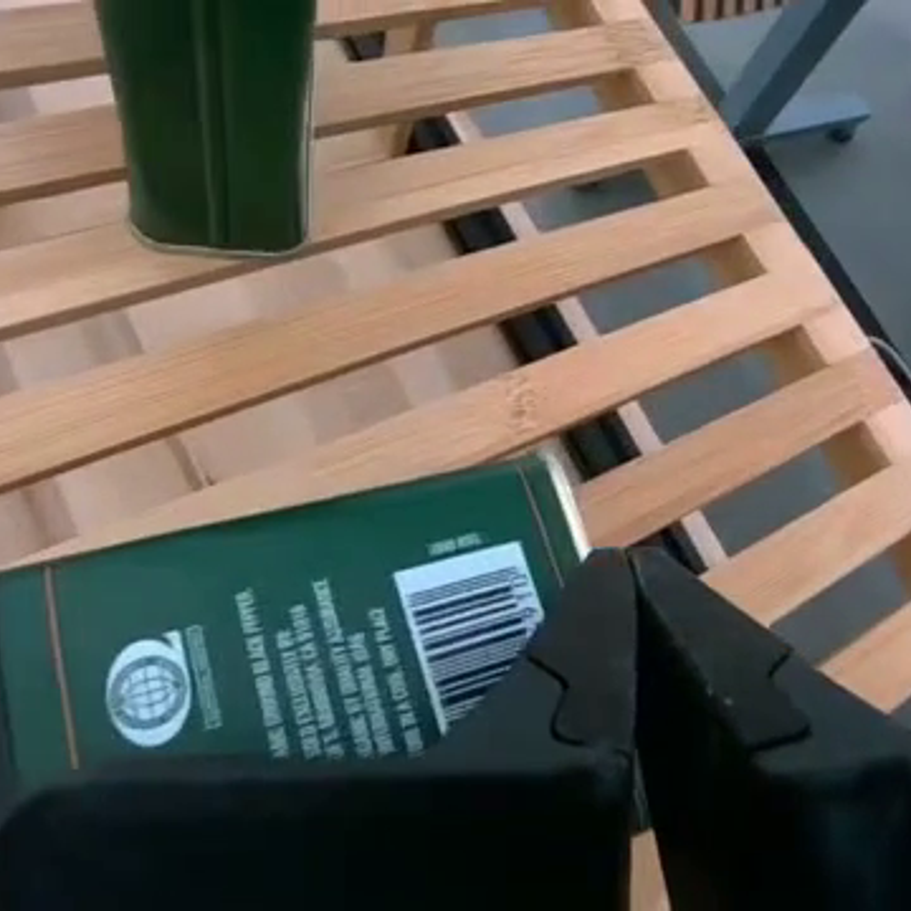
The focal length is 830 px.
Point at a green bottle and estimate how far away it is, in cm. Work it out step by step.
Location: (206, 54)
Opposite edges: (122, 127), (309, 127)
Apparent size = 309 - 122 = 187 px
True size: about 3.0 cm
Distance = focal length * true size / apparent size = 830 * 3.0 / 187 = 13.3 cm
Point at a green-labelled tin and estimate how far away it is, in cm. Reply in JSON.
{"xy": [297, 633], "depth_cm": 9.9}
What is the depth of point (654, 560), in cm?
10.0
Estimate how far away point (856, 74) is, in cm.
183.6
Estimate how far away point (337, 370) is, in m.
0.161
